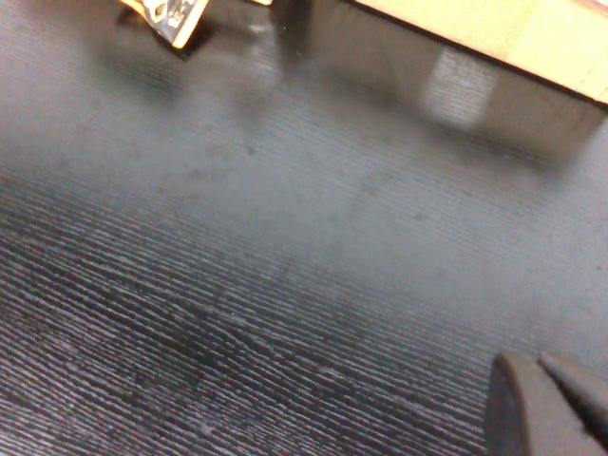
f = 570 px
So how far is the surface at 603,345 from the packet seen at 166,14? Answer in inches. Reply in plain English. The 3D distance between the surface at 603,345 and the packet seen at 166,14 comes to 16.6 in.
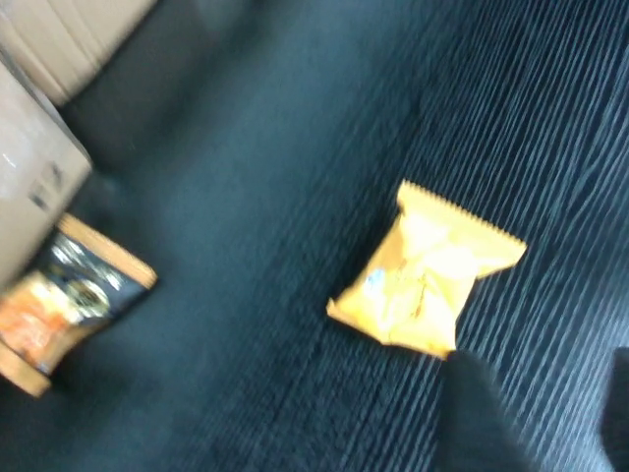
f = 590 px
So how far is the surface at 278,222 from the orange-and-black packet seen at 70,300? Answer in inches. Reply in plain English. The 3D distance between the surface at 278,222 and the orange-and-black packet seen at 70,300 comes to 4.8 in.
